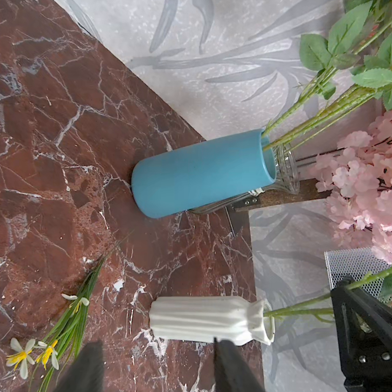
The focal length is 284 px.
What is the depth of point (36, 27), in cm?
38.8
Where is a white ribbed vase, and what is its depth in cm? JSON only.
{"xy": [199, 321], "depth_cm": 38.6}
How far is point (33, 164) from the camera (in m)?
0.34
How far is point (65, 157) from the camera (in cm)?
38.4
